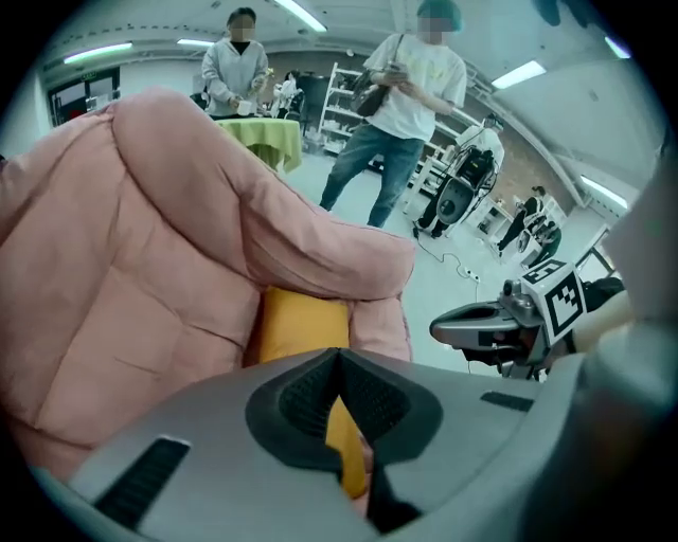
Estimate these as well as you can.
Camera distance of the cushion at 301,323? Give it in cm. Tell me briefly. I'd say 26.3 centimeters.
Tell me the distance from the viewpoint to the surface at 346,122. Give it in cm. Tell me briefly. Close to 262.4 centimeters.
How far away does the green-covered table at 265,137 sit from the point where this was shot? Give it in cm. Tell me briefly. Its depth is about 69.8 centimeters.
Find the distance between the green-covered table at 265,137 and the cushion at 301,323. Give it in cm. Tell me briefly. I get 100.6 centimeters.
